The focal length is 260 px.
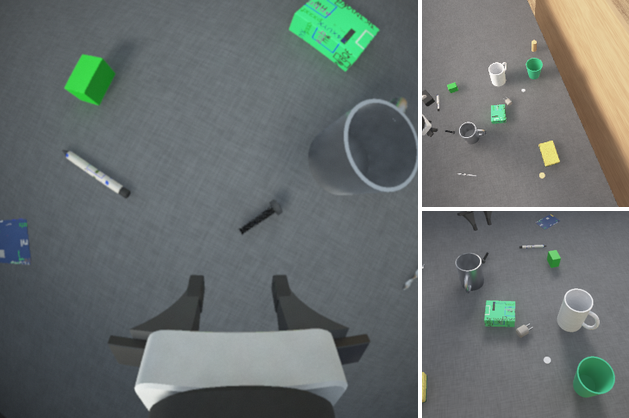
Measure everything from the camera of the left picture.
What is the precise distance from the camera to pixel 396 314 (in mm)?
235

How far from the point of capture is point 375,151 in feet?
0.702

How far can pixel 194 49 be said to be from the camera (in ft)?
0.803

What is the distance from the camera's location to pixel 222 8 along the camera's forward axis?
24.2 cm

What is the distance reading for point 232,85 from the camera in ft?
0.797

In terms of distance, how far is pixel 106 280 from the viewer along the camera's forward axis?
0.838ft

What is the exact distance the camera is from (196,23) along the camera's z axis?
0.244 m

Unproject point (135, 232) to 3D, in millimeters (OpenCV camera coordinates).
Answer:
(-73, 23, 252)

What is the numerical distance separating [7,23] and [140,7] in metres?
0.256

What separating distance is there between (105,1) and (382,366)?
59.0 centimetres

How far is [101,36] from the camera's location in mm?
252

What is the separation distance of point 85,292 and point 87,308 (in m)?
0.019

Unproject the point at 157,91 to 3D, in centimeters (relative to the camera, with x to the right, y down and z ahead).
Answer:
(-5.4, -12.0, 24.8)

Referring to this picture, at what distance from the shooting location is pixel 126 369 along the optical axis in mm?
257

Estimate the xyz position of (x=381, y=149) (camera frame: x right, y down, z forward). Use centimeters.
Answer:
(16.0, -5.6, 20.2)

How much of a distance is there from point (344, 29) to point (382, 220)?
0.209 metres
